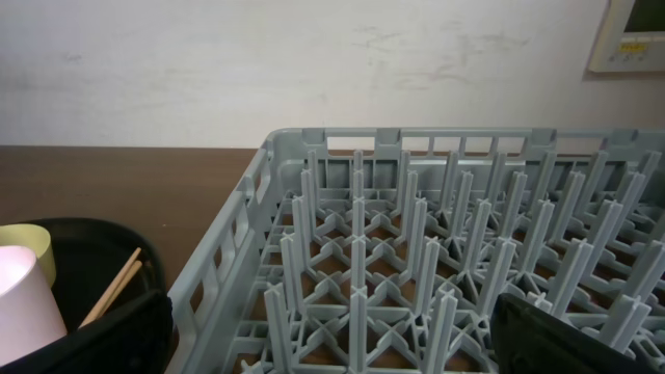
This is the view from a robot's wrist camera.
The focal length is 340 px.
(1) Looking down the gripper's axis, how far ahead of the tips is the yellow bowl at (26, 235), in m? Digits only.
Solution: 0.211
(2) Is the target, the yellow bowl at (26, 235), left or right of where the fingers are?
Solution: left
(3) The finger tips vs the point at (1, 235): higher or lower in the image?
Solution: lower
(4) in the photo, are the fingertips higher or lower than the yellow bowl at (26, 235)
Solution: lower
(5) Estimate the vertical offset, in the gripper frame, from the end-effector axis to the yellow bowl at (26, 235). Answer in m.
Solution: down: 0.114
